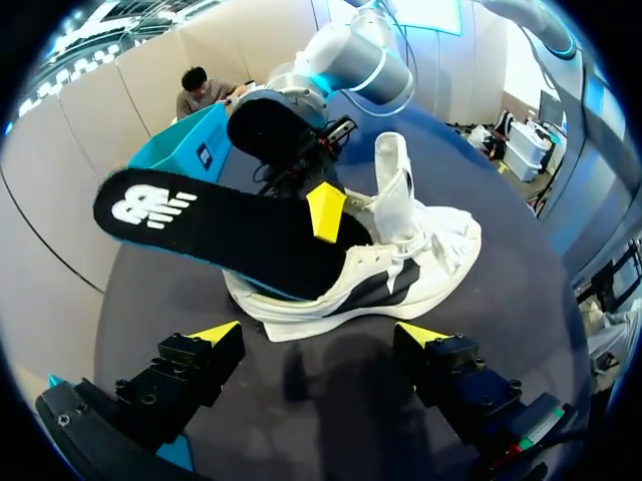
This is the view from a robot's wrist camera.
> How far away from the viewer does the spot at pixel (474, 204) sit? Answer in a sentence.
From the viewpoint of this photo, the spot at pixel (474, 204) is 28.9 centimetres away.
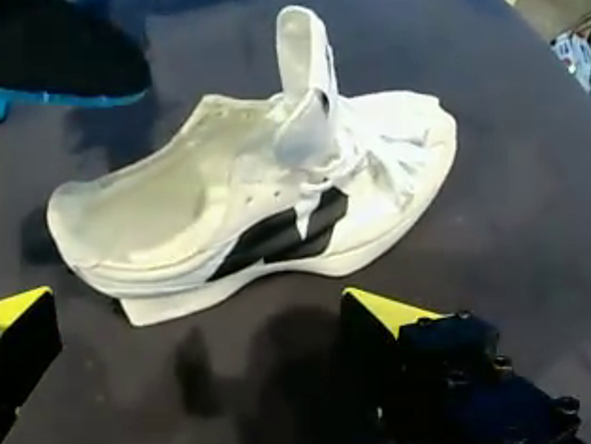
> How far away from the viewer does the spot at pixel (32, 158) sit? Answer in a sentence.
From the viewpoint of this photo, the spot at pixel (32, 158) is 34.0 centimetres away.
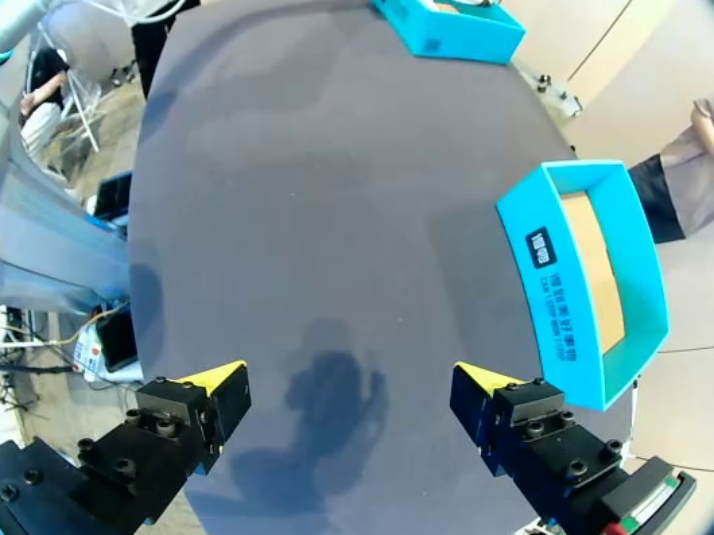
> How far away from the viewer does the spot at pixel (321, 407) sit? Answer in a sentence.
From the viewpoint of this photo, the spot at pixel (321, 407) is 35.8 centimetres away.
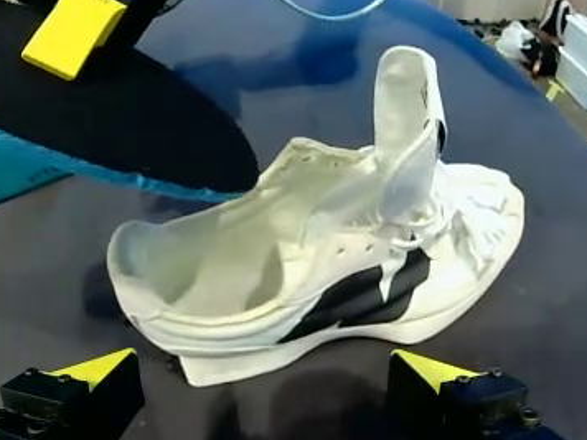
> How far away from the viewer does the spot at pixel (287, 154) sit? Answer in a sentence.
From the viewpoint of this photo, the spot at pixel (287, 154) is 18.1 centimetres away.
